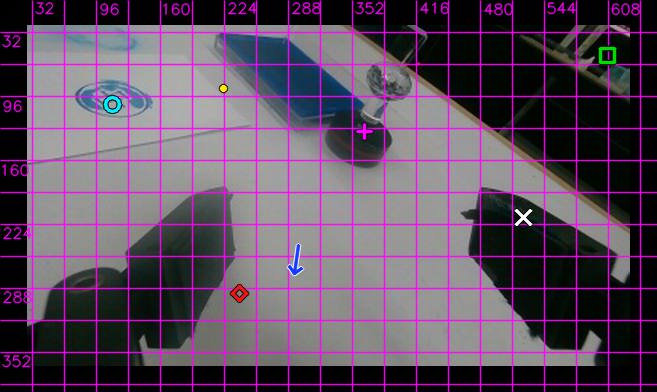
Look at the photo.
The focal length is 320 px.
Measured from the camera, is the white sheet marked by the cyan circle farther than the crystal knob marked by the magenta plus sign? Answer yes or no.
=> No
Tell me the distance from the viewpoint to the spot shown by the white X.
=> 7.7cm
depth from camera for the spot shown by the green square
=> 130.3cm
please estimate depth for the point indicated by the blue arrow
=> 16.8cm
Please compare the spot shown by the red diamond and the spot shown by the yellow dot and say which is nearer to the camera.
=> The spot shown by the red diamond
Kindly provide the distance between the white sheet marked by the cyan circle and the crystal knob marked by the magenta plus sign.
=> 17.5cm
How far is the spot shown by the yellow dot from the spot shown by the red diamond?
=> 18.5cm
